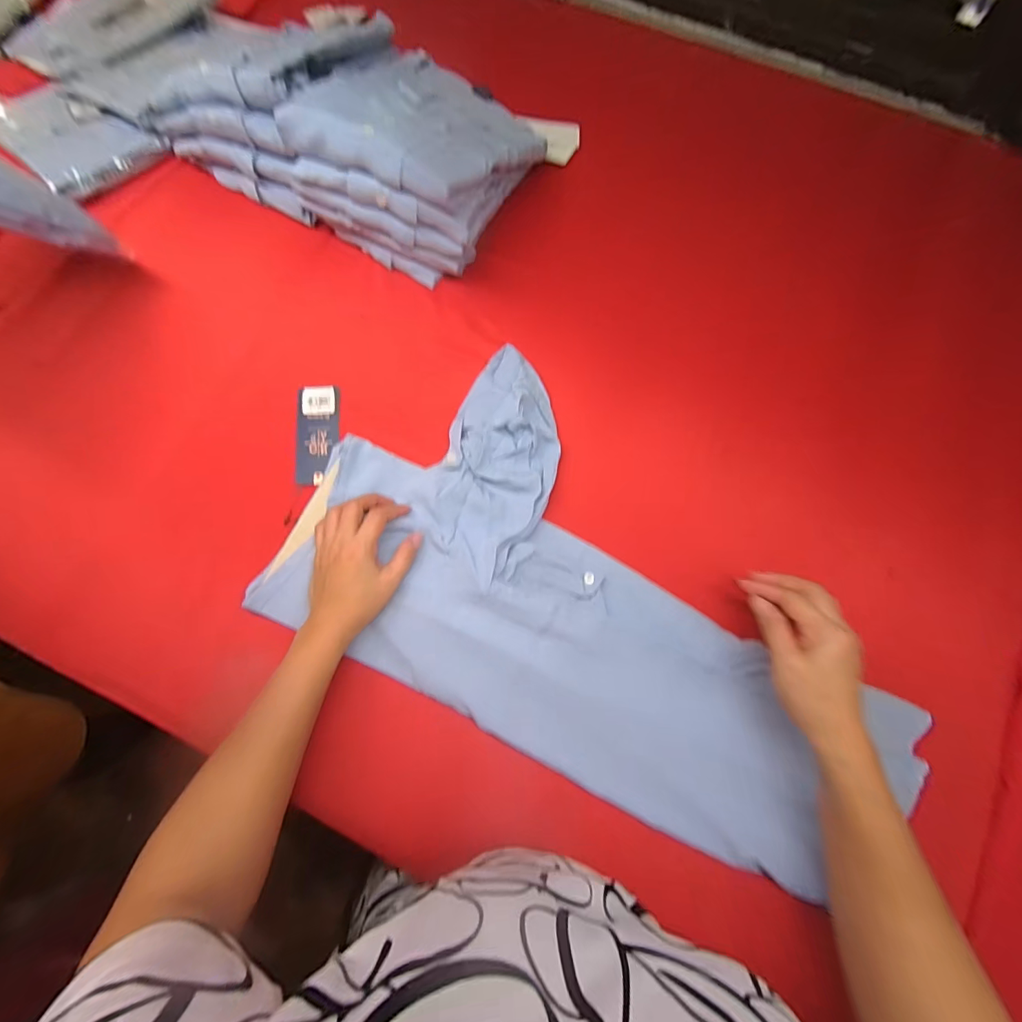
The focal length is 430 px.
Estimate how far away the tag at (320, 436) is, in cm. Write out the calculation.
Endpoints: (318, 386), (316, 485)
True size ≈ 11.2 cm
Apparent size = √((318 − 316)² + (485 − 386)²) = 99 px
Distance from the camera = focal length × true size ÷ apparent size = 430 × 11.2 ÷ 99 = 48.6 cm
